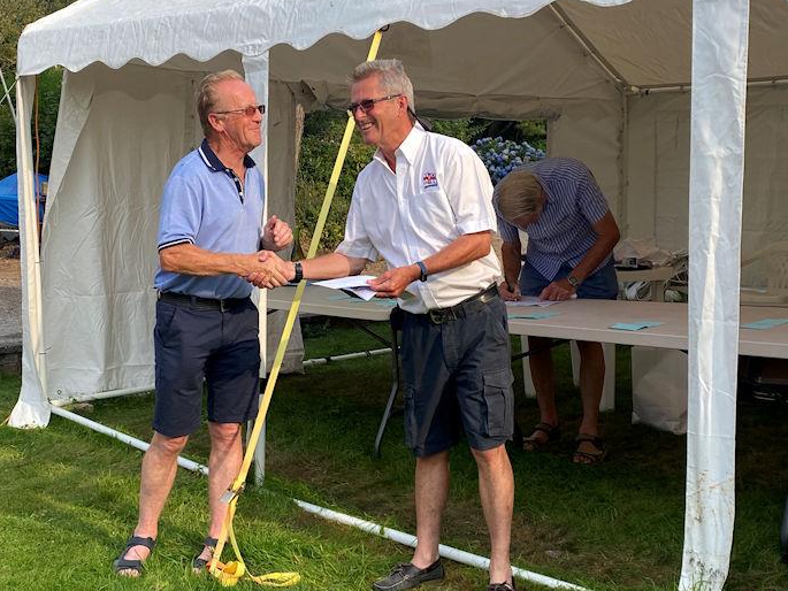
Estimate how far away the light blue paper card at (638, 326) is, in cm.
386.6
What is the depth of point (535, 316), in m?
4.285
